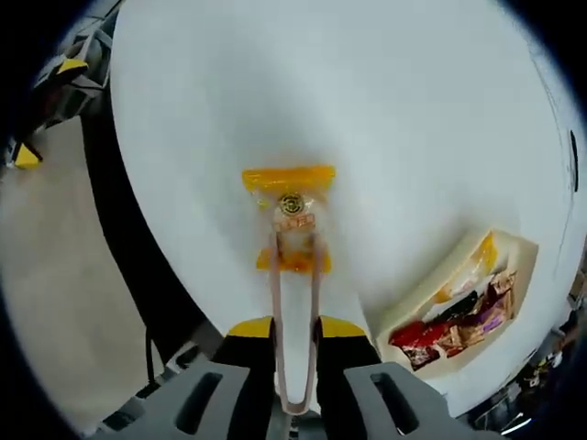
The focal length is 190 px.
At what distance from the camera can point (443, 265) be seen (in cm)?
11.5

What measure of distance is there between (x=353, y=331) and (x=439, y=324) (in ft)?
0.376

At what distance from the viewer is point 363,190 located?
0.118 meters

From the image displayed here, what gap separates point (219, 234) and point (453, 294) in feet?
0.625

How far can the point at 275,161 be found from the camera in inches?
4.73

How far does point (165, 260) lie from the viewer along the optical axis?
6.56 inches

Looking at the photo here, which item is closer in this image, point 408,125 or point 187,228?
point 408,125

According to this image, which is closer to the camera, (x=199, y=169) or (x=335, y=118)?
(x=335, y=118)

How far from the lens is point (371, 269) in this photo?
13.7 centimetres

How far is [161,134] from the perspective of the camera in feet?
0.399

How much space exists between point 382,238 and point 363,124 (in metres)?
0.078

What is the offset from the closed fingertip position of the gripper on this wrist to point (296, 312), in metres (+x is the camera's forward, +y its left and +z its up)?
(0.033, 0.011, -0.020)

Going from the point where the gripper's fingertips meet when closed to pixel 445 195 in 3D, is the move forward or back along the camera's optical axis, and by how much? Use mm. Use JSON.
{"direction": "back", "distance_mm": 18}

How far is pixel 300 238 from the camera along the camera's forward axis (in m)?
0.129

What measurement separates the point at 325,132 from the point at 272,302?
0.453 feet

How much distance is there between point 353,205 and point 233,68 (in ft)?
0.433

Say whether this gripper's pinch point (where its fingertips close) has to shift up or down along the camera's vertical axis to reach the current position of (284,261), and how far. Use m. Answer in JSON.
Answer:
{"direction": "up", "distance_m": 0.031}

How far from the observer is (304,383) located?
213mm

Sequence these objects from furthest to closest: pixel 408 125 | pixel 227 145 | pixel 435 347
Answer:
pixel 435 347, pixel 227 145, pixel 408 125

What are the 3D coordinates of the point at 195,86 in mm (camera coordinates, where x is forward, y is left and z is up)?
(106, 78, 109)

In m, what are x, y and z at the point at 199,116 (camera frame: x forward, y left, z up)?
(0.114, 0.072, 0.082)

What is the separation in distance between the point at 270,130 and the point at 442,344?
0.258 m

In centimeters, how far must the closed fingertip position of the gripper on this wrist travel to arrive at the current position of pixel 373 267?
5.4

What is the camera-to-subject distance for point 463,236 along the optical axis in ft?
0.376

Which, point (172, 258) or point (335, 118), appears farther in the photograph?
point (172, 258)

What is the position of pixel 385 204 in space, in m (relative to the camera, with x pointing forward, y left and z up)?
(0.119, -0.059, 0.015)

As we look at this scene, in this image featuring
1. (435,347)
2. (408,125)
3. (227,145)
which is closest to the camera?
(408,125)
